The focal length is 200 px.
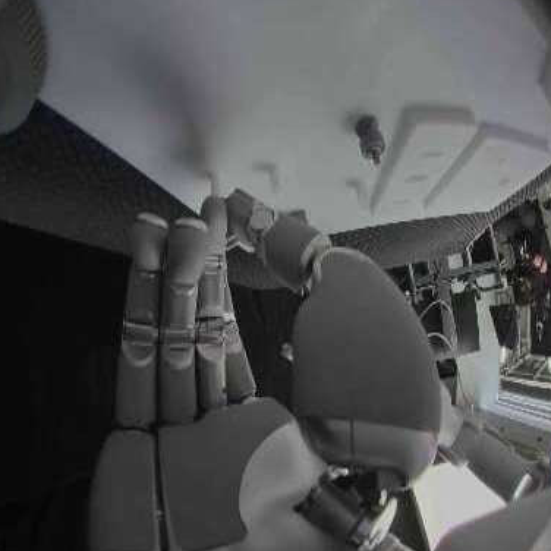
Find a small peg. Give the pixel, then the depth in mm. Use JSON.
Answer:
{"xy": [368, 137], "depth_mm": 92}

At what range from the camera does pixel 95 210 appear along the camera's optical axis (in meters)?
0.125

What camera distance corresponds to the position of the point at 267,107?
3.34 inches

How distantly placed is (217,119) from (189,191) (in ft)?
0.196

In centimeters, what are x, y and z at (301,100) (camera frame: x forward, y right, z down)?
(8.3, 1.4, -6.8)

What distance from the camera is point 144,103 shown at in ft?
0.212

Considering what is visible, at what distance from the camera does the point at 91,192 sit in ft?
0.346

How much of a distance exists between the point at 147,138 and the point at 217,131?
0.127 feet

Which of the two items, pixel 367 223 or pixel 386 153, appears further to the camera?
pixel 367 223

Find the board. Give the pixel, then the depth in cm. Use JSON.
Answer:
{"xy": [280, 68], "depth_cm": 6.7}

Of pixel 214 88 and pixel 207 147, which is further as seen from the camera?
pixel 207 147

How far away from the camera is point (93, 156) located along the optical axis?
80 mm

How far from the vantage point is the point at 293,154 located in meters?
0.117

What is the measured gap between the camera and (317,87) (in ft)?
0.250

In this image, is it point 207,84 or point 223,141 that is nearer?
point 207,84

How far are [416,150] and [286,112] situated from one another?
0.087 m

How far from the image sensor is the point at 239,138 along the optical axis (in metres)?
0.100

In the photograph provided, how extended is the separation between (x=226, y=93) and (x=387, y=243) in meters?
0.350

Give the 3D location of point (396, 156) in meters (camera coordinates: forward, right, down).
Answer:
(0.111, 0.081, -0.064)
